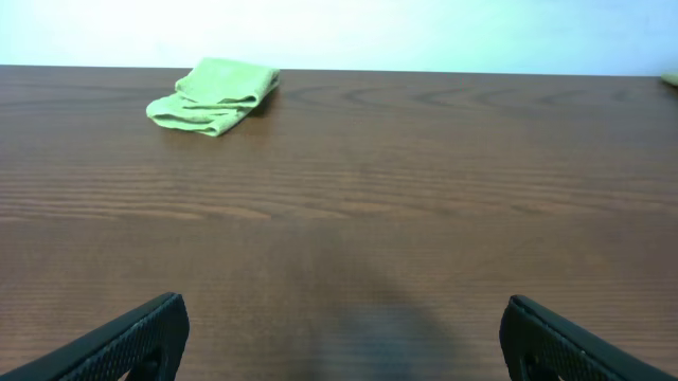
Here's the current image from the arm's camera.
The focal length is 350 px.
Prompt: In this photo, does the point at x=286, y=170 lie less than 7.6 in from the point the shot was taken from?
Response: no

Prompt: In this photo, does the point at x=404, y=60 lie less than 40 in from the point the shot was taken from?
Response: yes

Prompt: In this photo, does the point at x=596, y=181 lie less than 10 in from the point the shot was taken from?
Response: no

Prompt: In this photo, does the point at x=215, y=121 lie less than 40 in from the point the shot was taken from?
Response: yes

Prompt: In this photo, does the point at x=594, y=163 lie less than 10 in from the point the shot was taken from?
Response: no

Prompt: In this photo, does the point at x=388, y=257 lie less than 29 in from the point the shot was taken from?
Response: yes

